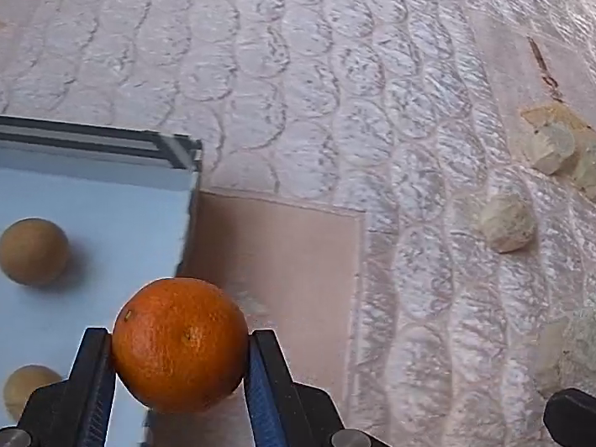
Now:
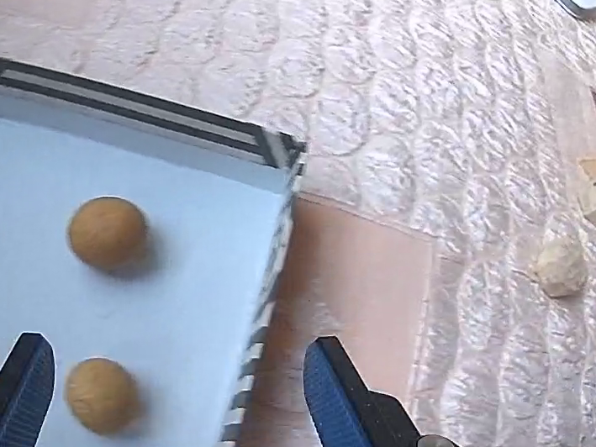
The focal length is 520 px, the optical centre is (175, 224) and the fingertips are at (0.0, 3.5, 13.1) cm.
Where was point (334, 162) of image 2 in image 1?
[251, 155]
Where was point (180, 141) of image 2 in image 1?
[90, 158]
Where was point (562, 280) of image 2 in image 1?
[507, 233]
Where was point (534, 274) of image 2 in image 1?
[478, 233]
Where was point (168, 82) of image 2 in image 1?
[85, 107]
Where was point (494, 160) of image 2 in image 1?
[422, 127]
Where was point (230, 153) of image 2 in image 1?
[137, 162]
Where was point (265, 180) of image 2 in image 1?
[171, 181]
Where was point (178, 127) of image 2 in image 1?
[87, 146]
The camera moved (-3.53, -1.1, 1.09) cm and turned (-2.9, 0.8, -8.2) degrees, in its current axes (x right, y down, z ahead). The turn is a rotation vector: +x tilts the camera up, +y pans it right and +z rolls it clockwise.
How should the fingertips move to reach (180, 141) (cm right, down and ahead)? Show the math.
In image 1: (90, 158)
Lens distortion: small
Without the rotation = (90, 158) rotated by (2.9, -0.8, 8.2) degrees = (94, 119)
Disparity in x = 94 - 180 = -86 px
Pixels from centre = 94 - 175 = -81 px
Depth = (focal length * move right - pixels from centre * move ahead) / disparity = (520 * (-3.53) - (-81) * 1.09) / (-86) = (-1835.6 - (-88.29)) / (-86) = -1747.31 / (-86) = 20.3 cm
Right of the camera = (x - centre x) * depth / focal length = (180 - 175) * 20.3 / 520 = 0.2 cm
Down from the camera = (y - centre y) * depth / focal length = (141 - 224) * 20.3 / 520 = -3.2 cm
Offset = (right, down, depth) - fingertips = (0.2, -3.2, 20.3) - (0.0, 3.5, 13.1) = (0.2, -6.7, 7.2) cm
Would the fingertips close on that exact spot? no
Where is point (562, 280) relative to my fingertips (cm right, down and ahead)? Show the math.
In image 1: (507, 233)
Lens distortion: too large to triangulate
Depth by eye ~ 19.2 cm
Right of the camera ~ 18.1 cm
Down from the camera ~ 2.6 cm
Offset = (right, down, depth) - fingertips = (18.1, 2.6, 19.2) - (0.0, 3.5, 13.1) = (18.1, -0.9, 6.1) cm
Would the fingertips close on that exact spot? no
